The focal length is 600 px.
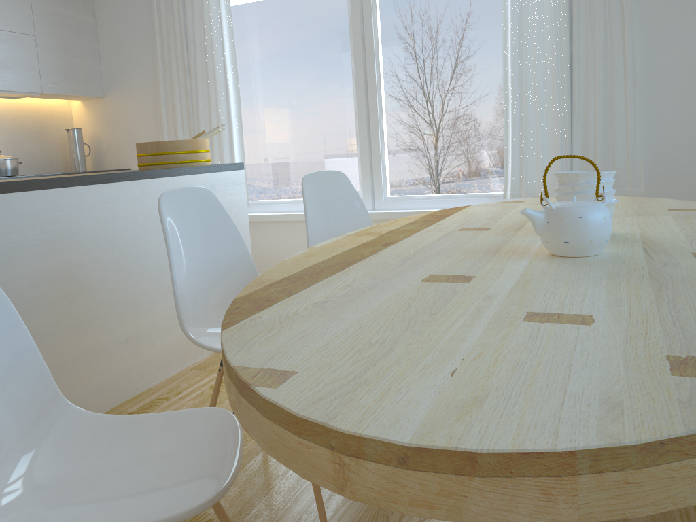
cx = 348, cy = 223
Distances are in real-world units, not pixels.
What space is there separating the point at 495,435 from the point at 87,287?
84.9 inches

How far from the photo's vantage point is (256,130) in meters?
4.57

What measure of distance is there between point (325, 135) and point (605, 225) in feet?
10.7

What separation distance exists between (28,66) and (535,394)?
4717mm

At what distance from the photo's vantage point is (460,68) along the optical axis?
3.89 metres

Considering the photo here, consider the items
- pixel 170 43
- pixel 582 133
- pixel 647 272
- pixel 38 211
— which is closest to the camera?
pixel 647 272

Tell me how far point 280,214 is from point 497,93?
174 cm

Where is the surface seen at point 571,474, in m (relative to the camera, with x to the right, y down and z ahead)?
(0.18, 0.21, 0.49)

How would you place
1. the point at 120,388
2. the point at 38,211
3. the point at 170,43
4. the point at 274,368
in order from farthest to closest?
1. the point at 170,43
2. the point at 120,388
3. the point at 38,211
4. the point at 274,368

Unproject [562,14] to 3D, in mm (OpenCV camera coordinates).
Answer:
(1223, -1188, 3430)

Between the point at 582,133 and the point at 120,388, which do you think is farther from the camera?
the point at 582,133

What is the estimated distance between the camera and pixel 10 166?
14.2 feet

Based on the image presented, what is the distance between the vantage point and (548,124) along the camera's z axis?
353 cm

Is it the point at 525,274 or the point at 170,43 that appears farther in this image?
the point at 170,43

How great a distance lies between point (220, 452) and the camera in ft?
3.47

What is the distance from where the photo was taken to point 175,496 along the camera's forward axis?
0.94 metres

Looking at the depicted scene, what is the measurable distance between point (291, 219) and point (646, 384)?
386cm

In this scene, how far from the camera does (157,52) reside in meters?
4.64

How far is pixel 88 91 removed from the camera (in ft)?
15.9

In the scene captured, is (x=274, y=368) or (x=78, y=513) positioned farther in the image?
(x=78, y=513)

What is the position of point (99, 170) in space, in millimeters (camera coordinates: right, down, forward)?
(-2125, -452, 5146)

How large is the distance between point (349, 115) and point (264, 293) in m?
3.27

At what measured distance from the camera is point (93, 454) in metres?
1.11
